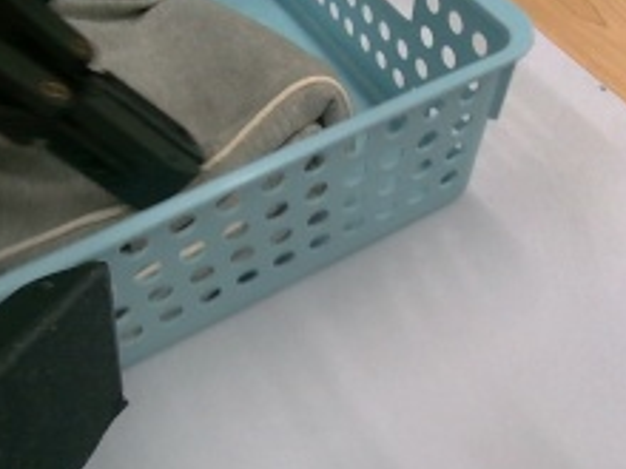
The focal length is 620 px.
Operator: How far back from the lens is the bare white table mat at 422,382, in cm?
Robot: 22.3 cm.
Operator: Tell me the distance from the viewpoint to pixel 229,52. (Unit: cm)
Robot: 26.4 cm.
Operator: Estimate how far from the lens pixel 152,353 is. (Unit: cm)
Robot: 23.4 cm.
